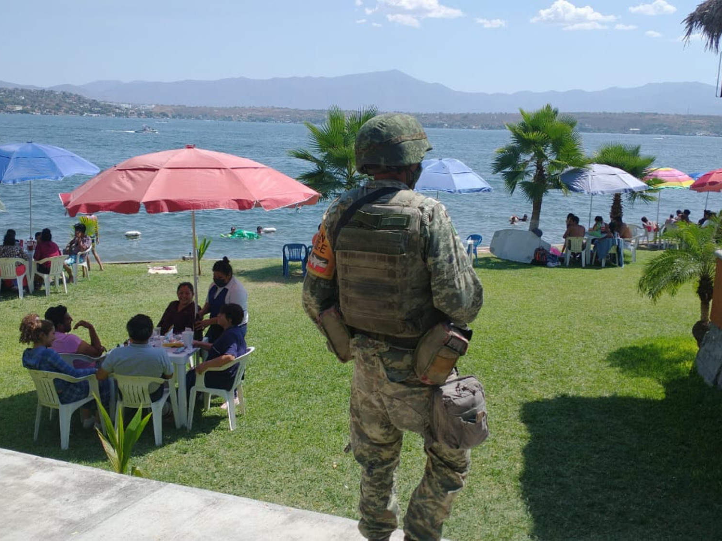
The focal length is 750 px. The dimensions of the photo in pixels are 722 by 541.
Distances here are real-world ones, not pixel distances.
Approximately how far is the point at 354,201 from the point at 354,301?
444mm

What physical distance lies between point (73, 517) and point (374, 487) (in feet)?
5.64

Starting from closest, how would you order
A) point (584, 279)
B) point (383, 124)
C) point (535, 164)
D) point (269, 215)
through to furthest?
point (383, 124), point (584, 279), point (535, 164), point (269, 215)

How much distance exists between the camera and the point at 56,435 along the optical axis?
21.2 ft

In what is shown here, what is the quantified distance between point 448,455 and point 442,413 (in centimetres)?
22

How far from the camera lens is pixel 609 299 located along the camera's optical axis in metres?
12.9

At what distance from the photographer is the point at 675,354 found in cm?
842

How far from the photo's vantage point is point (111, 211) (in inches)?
283

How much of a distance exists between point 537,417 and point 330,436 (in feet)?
6.08

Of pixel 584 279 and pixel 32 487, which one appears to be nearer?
pixel 32 487

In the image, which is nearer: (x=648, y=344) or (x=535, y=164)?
(x=648, y=344)

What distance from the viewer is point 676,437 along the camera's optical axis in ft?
19.4

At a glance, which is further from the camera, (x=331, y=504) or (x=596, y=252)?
(x=596, y=252)

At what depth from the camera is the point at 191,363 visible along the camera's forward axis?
24.2 feet

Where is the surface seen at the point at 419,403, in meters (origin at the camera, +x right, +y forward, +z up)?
(0.26, 3.30, -0.58)

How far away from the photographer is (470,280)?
3221 millimetres

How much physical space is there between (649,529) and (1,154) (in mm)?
13256

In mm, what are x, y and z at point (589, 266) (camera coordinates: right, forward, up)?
(5375, 17665, 86)

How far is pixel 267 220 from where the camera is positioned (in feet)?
125

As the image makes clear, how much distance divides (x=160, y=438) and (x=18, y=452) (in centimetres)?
120

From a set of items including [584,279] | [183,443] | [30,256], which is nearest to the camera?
[183,443]

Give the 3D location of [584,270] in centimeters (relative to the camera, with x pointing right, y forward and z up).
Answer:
(503, 1693, 0)

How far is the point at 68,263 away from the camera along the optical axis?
46.0 ft
